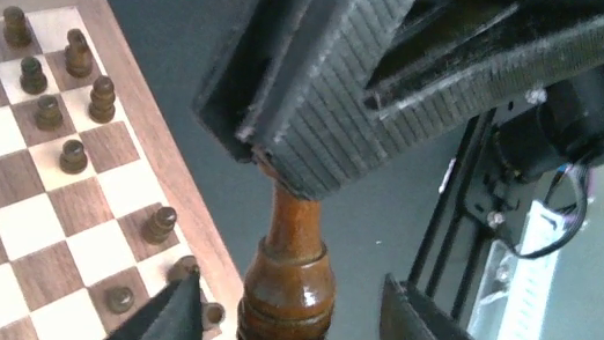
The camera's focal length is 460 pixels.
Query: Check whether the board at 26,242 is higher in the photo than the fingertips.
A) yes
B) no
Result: A
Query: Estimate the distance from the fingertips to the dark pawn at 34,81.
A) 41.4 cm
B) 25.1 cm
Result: B
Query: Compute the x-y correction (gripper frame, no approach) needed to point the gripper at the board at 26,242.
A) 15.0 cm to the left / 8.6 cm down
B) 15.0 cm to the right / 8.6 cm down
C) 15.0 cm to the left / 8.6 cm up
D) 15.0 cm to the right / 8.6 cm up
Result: A
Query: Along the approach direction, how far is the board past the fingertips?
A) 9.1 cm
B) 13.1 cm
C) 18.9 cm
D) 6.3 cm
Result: B
